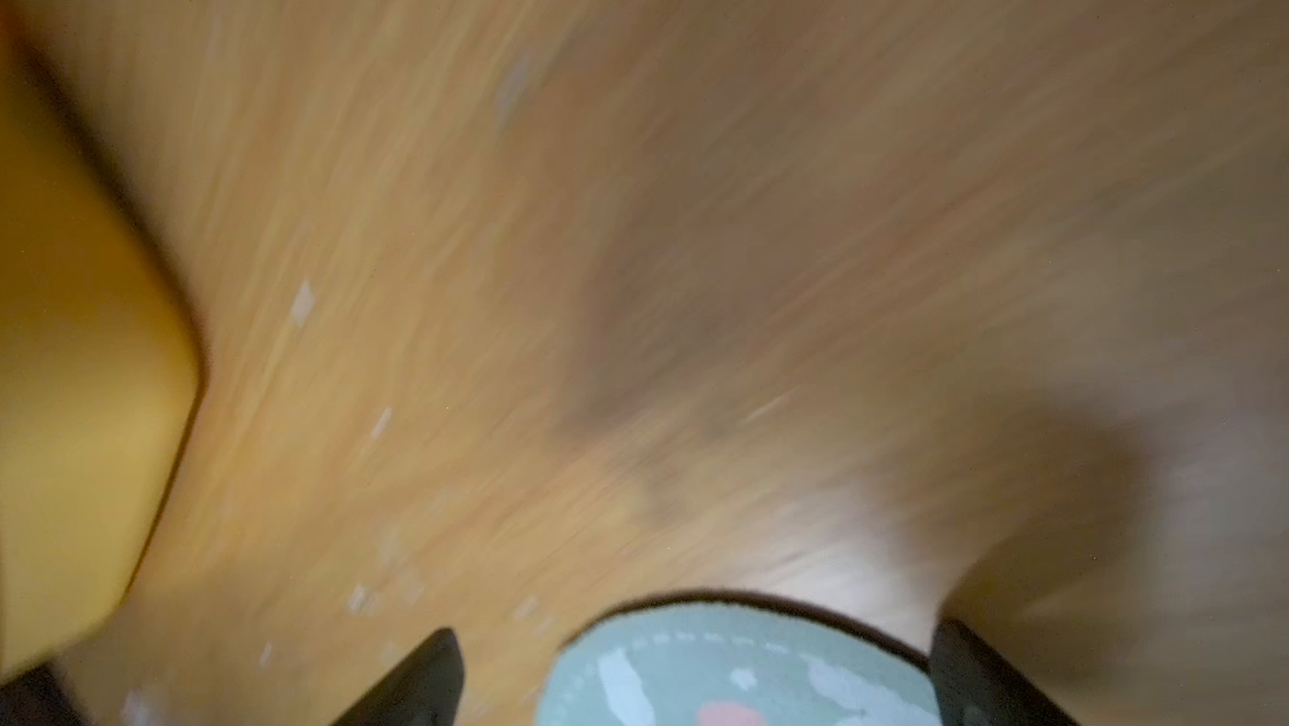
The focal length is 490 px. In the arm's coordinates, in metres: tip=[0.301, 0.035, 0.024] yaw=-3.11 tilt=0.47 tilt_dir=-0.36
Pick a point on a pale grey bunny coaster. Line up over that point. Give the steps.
Pale grey bunny coaster: at (742, 719)
Where the gripper would land: (719, 586)
Offset right in the picture ≈ 0.007 m
Offset up in the picture ≈ -0.034 m
Picture right, in the arm's axes = (cos(yaw), sin(yaw)) = (cos(-3.11), sin(-3.11)) = (-1.000, -0.032)
Picture up, in the arm's axes = (-sin(yaw), cos(yaw)) = (0.032, -1.000)
Move = offset right × picture right + offset up × picture up = 0.007 × (-1.000, -0.032) + (-0.034) × (0.032, -1.000) = (-0.008, 0.034) m
New position = tip + move = (0.301, 0.035) + (-0.008, 0.034) = (0.293, 0.069) m
Length of the move = √((-0.008)² + 0.034²) = 0.035 m
Lined up before the move (within 0.02 m)? 0.035 ≥ 0.02, so no
